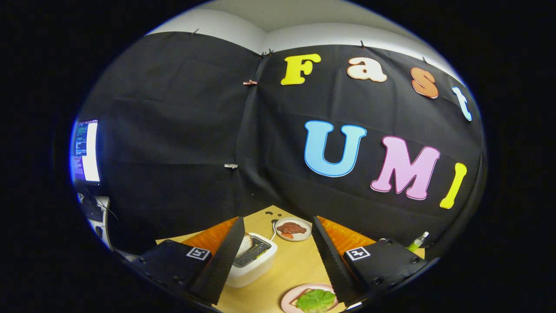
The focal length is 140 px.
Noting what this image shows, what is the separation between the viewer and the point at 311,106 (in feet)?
2.463

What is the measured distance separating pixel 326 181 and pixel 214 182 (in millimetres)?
747

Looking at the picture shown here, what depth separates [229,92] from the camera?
0.836 m

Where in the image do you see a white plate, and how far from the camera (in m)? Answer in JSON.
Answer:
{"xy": [300, 237], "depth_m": 0.604}

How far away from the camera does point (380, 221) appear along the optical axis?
0.554 metres

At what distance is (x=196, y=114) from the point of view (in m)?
0.707

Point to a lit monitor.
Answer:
(85, 151)

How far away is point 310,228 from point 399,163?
1.944 ft

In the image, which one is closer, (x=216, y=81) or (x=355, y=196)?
(x=355, y=196)

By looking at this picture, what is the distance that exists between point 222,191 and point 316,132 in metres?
0.811

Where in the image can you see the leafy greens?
(316, 300)

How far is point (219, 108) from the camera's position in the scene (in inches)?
32.37

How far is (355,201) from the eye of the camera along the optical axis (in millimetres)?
642

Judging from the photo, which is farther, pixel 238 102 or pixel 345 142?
pixel 238 102

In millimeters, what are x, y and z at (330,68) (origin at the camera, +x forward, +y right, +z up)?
(652, 294, 655)

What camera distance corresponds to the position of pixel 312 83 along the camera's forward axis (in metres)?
0.733

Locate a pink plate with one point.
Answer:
(289,300)

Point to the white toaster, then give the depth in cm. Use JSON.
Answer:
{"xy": [252, 265], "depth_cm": 26.1}

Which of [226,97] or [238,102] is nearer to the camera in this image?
[226,97]

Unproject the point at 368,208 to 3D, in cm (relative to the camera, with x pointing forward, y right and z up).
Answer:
(60.1, 44.2, -27.1)

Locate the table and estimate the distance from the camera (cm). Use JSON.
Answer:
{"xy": [295, 265], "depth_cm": 41.1}

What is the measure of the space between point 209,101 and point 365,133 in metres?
0.926

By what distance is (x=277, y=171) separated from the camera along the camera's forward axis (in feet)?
2.985
